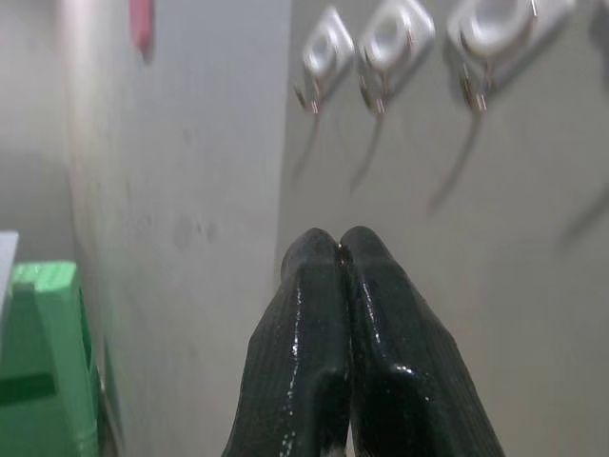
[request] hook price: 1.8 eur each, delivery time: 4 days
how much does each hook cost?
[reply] each hook costs 1.8 eur.
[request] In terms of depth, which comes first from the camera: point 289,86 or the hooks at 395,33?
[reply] hooks at 395,33
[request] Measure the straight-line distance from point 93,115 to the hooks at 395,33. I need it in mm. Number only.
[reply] 955
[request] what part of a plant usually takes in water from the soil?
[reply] the roots take in water from the soil.
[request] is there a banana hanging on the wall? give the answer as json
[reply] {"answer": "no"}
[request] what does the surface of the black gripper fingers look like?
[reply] it's smooth and glossy, with bright streaks of reflected light.
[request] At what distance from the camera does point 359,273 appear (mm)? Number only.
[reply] 73
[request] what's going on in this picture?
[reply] two shiny black gripper fingers point at a grey wall with a row of silver hooks on it, and there's something green off to the left.
